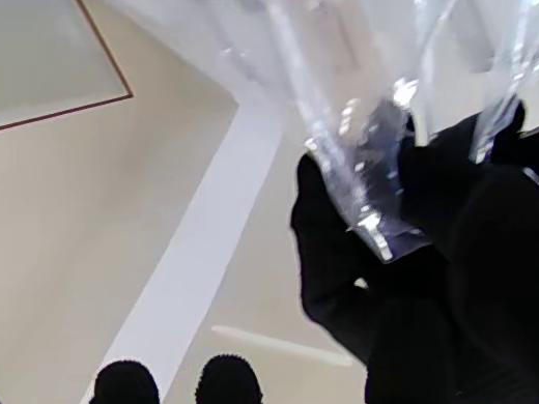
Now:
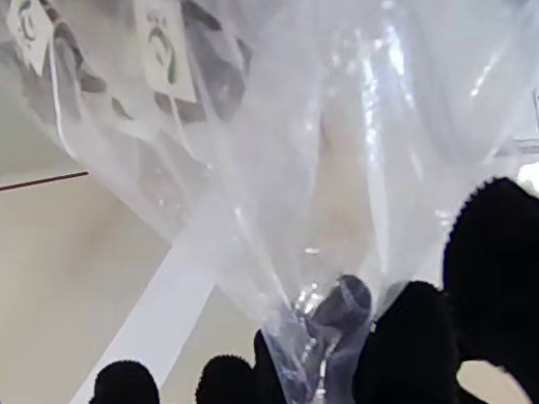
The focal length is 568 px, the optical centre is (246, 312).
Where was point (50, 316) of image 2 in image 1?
[95, 245]
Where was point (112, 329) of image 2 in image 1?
[157, 254]
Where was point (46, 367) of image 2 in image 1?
[96, 294]
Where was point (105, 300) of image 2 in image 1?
[147, 227]
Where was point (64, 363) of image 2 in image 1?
[113, 289]
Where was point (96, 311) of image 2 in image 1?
[139, 238]
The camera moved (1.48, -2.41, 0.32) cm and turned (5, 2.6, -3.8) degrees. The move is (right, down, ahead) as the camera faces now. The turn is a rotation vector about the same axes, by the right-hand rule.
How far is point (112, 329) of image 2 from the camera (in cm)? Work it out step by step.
Same point in image 1: (157, 254)
Lens distortion: small
Corrected for the turn = (157, 254) rotated by (-5, -2.6, 3.8) degrees = (133, 297)
Disparity in y = 297 - 329 = -32 px
Pixels from centre = 297 - 312 = -15 px
Depth = (focal length · move down - pixels from centre · move ahead) / disparity = (568 · (-2.41) - (-15) · 0.32) / (-32) = (-1368.88 - (-4.8)) / (-32) = -1364.08 / (-32) = 42.6 cm
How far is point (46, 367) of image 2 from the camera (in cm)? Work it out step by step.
Same point in image 1: (96, 294)
Lens distortion: small
Corrected for the turn = (96, 294) rotated by (-5, -2.6, 3.8) degrees = (68, 333)
Disparity in y = 333 - 367 = -34 px
Pixels from centre = 333 - 312 = 21 px
Depth = (focal length · move down - pixels from centre · move ahead) / disparity = (568 · (-2.41) - 21 · 0.32) / (-34) = (-1368.88 - 6.72) / (-34) = -1375.6 / (-34) = 40.5 cm
